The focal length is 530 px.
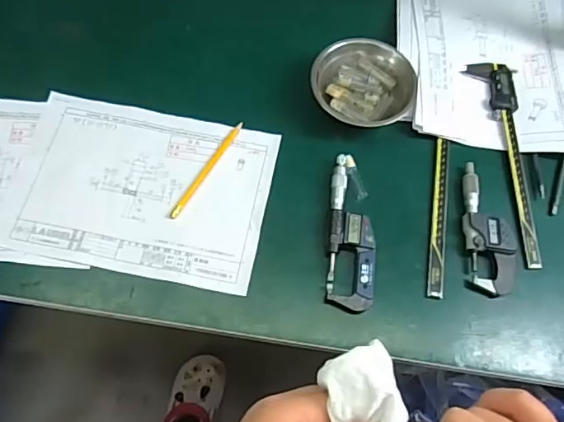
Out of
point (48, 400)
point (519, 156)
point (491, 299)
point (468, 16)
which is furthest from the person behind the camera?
point (48, 400)

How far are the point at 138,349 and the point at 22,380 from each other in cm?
25.1

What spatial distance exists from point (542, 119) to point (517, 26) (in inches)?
5.79

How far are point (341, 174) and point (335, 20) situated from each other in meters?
0.259

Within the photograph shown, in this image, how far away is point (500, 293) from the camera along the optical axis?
581mm

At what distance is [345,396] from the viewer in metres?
0.277

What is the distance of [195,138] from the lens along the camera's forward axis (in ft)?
2.135

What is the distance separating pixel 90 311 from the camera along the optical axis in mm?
549

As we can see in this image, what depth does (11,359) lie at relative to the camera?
113.5 centimetres

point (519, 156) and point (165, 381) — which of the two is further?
point (165, 381)

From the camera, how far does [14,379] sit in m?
1.137

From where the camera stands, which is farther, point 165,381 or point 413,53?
point 165,381

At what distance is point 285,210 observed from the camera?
0.614m

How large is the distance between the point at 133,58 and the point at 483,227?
0.523 m

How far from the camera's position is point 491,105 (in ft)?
2.209

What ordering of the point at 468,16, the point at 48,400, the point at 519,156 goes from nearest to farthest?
the point at 519,156 → the point at 468,16 → the point at 48,400

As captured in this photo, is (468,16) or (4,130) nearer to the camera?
(4,130)

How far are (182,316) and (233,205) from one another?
14.0 cm

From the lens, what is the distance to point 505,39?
71.0 cm

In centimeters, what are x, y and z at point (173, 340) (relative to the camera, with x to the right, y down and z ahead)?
(-23.8, 28.5, 116.1)

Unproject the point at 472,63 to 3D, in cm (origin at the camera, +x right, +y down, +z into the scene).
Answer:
(24.8, -19.2, 69.2)

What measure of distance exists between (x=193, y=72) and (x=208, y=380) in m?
0.684

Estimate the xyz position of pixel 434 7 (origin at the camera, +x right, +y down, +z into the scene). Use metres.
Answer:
(0.208, -0.278, 0.721)
